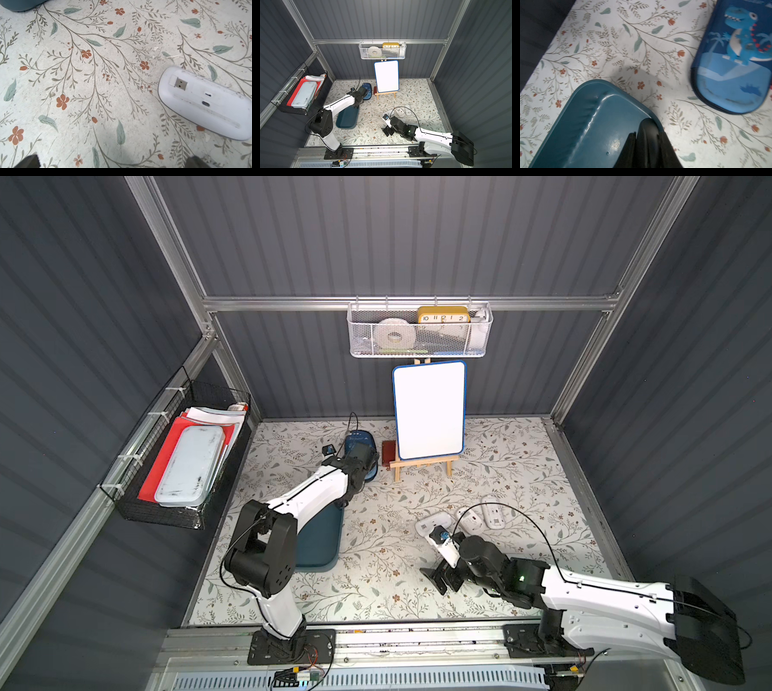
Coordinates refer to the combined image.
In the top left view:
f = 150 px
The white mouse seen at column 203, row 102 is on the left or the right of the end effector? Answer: Right
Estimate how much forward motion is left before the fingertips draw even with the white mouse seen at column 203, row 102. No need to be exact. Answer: 8 cm
